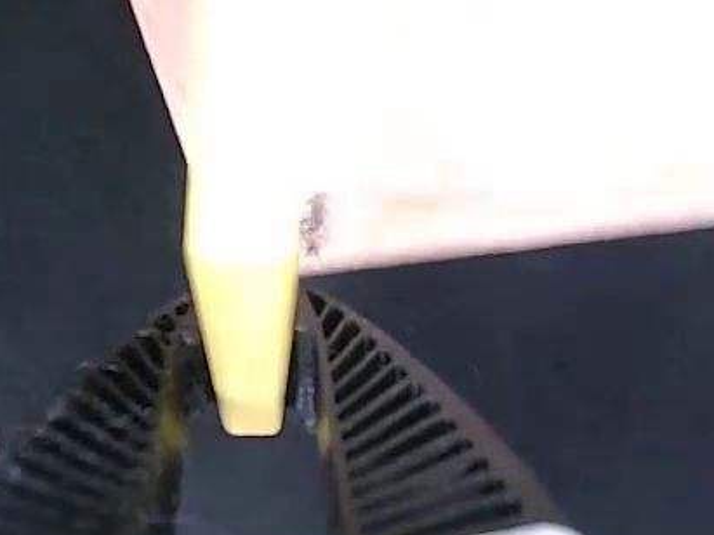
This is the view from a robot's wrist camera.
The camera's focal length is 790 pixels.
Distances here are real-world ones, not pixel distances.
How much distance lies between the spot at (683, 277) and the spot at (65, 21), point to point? Estimated: 0.14 metres.
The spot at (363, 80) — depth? Close to 0.15 metres.
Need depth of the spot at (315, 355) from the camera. 0.12 metres, roughly.
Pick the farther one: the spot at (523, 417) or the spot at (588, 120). The spot at (523, 417) is further.
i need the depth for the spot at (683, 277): I'd say 0.18 metres.
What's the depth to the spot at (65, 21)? It's 0.15 metres away.
